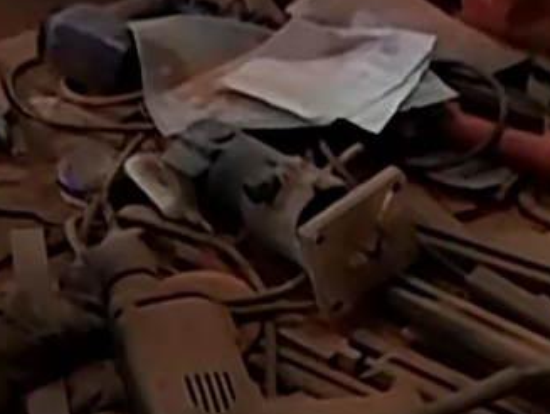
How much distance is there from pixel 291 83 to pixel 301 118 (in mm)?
56

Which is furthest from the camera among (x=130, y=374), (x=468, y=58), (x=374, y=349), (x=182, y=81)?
(x=468, y=58)

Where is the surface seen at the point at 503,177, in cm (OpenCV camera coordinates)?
(20.9, -2.6, 100.4)

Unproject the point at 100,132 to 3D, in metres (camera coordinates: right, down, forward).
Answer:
(-0.162, -0.069, 0.992)

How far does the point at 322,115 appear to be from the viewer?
95.1 cm

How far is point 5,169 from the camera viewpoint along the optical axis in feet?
3.115

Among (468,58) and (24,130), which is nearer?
(24,130)

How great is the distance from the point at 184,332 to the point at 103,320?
0.184ft

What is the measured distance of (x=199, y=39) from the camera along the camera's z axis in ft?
3.437

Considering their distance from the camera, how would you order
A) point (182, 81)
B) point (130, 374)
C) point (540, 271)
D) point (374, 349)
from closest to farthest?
point (130, 374) → point (374, 349) → point (540, 271) → point (182, 81)

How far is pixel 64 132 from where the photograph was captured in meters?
0.997

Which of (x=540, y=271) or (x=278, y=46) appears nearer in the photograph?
(x=540, y=271)

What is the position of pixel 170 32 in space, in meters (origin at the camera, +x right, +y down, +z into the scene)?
(-0.100, -0.165, 1.039)

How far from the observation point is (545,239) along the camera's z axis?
961 millimetres

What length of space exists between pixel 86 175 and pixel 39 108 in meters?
0.138

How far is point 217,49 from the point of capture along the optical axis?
104.3cm

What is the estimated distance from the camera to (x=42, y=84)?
1.055 metres

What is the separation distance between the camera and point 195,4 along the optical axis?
1.198m

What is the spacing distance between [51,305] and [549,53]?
64.0 centimetres

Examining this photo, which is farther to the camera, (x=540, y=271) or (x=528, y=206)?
(x=528, y=206)

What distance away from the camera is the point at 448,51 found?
1.087 m

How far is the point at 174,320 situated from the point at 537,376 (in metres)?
0.238

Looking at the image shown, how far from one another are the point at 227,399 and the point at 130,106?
434 millimetres
